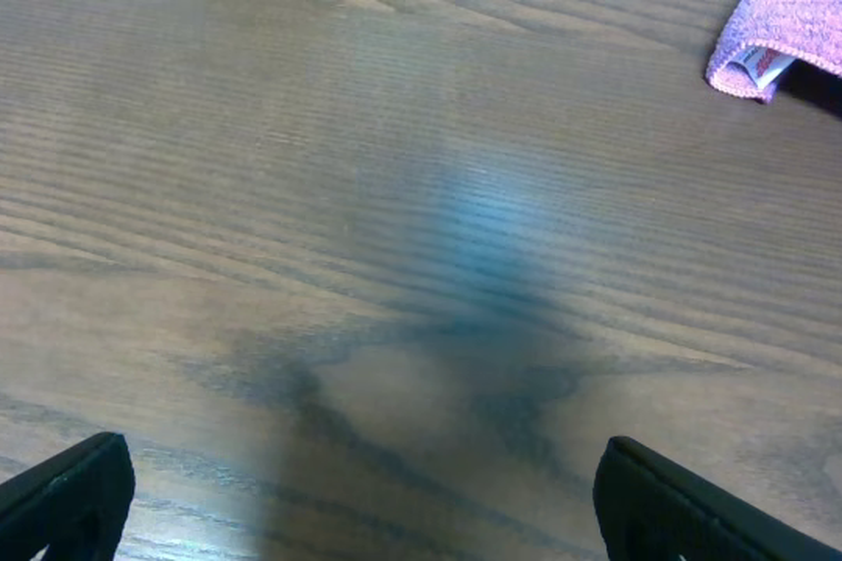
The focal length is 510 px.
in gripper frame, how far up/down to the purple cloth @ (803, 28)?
Go 75mm up.

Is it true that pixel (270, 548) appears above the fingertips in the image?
No.

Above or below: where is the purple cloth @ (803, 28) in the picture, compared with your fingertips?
The purple cloth @ (803, 28) appears above the fingertips in the picture.

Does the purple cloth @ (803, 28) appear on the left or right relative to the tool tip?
It's right for the purple cloth @ (803, 28).

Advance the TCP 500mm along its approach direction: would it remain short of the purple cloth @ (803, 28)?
no

